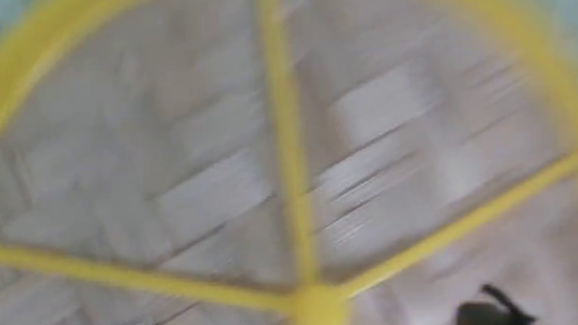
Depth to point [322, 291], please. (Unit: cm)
24.2 cm from the camera.

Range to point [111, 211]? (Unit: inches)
The camera is 9.2 in from point [111, 211].

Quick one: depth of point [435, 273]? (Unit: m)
0.254 m or so.

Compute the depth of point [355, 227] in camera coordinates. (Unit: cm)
25.0 cm or so.

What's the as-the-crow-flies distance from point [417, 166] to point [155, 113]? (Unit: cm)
The distance is about 7.9 cm.

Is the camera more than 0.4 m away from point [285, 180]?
No.

